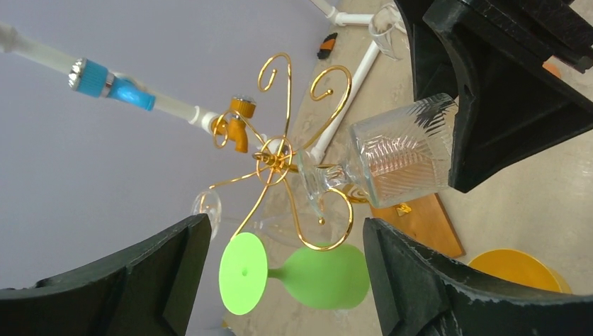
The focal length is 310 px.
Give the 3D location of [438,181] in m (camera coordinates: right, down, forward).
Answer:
(0.093, 0.009, 0.199)

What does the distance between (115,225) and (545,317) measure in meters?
0.726

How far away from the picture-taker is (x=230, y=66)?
713 millimetres

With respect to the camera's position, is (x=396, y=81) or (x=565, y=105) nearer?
(x=565, y=105)

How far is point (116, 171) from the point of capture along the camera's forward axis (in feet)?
2.026

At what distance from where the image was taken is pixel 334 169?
23.5cm

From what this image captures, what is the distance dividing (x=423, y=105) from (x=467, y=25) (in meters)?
0.093

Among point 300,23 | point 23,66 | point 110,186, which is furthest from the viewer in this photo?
point 300,23

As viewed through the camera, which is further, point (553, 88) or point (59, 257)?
point (59, 257)

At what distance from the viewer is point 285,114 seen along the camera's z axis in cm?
83.5

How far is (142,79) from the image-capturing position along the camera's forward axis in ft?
2.007

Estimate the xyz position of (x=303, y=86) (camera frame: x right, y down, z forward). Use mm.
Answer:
(20, -226, 851)

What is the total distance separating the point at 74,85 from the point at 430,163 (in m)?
0.361

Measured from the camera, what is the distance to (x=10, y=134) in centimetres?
51.1

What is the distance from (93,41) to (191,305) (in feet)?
1.990

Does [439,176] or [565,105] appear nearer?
[565,105]

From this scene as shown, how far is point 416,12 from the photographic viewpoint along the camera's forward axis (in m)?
0.203

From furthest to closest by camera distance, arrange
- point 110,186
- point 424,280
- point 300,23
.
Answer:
point 300,23, point 110,186, point 424,280

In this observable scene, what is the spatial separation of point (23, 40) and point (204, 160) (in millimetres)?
395

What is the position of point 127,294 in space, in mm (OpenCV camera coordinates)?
(-43, 33, 79)

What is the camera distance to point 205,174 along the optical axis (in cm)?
73.0

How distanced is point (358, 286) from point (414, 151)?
0.750 ft

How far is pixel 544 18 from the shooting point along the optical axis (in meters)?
0.130
